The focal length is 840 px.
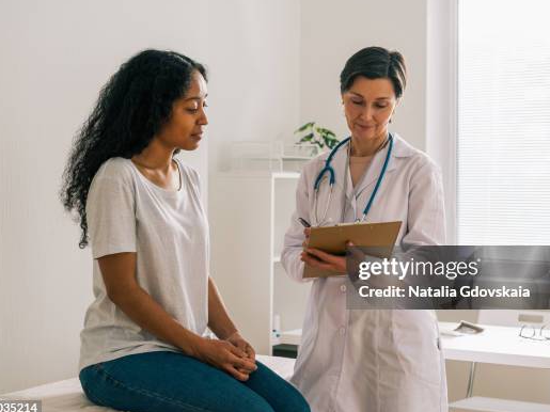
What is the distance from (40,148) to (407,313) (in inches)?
46.7

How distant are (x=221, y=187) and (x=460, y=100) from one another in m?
1.22

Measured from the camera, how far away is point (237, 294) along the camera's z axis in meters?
3.50

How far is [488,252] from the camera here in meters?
3.71

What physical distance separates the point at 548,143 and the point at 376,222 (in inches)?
81.1

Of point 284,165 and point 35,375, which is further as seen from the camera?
point 284,165

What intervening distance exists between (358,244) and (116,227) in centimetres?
54

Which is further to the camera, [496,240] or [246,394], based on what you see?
[496,240]

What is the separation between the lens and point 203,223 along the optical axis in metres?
2.09

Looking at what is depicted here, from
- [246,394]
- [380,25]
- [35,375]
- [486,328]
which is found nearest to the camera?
[246,394]

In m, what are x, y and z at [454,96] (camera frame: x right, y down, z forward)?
(0.84, -0.51, 3.90)

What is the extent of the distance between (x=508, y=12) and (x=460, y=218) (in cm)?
96

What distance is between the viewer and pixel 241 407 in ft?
5.88

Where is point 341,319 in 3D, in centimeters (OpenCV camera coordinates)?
(16, 27, 201)

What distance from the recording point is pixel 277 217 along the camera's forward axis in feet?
12.7

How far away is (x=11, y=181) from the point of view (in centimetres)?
236

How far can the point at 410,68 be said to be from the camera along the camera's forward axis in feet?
12.7

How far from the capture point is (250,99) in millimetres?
3742

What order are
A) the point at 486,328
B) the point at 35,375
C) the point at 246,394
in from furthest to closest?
the point at 486,328
the point at 35,375
the point at 246,394

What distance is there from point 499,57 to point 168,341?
8.00 feet

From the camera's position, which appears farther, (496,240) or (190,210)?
(496,240)

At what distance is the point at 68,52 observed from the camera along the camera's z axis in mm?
2575

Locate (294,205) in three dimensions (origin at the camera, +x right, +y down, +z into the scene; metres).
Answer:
(0.09, 0.00, 3.87)
